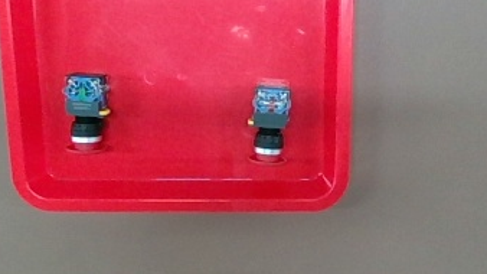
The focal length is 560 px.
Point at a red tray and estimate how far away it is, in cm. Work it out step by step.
Position in the image: (179, 32)
Edges: (2, 73), (352, 73)
Apparent size = 352 - 2 = 350 px
True size ~ 33.0 cm
Depth = focal length * true size / apparent size = 560 * 33.0 / 350 = 52.8 cm
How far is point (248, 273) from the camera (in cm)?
59.7
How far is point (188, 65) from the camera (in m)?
0.552
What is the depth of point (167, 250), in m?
0.591
